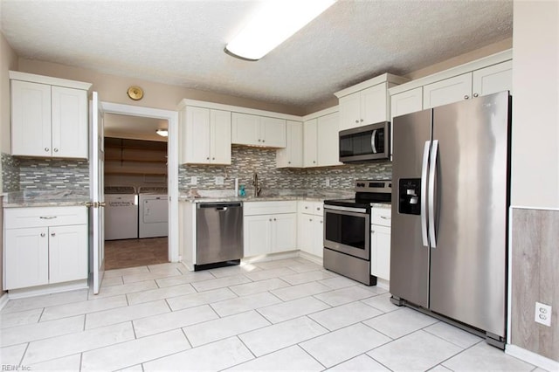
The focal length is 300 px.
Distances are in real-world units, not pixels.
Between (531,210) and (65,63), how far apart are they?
4.49 meters

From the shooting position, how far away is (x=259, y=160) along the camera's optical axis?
4.82m

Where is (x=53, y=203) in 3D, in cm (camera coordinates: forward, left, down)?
(284, 216, 17)

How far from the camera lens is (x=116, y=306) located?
8.42 feet

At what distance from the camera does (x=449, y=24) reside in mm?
2486

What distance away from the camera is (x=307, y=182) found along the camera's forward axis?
519cm

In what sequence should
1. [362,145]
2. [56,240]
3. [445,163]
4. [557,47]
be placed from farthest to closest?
[362,145]
[56,240]
[445,163]
[557,47]

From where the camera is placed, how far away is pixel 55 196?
3324 millimetres

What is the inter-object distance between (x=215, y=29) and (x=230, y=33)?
0.14 meters

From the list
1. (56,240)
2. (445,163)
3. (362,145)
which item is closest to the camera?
(445,163)

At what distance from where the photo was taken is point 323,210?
3.80 meters

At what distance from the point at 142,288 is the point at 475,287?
116 inches

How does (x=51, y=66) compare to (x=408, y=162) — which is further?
(x=51, y=66)

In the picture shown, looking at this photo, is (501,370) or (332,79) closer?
(501,370)

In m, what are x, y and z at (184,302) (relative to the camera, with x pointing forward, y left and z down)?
(2.68, 0.86, 1.05)

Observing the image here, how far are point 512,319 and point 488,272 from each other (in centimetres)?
30

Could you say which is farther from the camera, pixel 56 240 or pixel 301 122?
pixel 301 122

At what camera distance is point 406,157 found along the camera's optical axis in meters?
2.55

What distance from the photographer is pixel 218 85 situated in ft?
13.1

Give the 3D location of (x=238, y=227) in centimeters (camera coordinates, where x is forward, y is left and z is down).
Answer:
(390, 53, 55)

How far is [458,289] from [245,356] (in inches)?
62.0

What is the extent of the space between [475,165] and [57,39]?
3.74 m

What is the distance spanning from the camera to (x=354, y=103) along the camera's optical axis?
12.1 feet
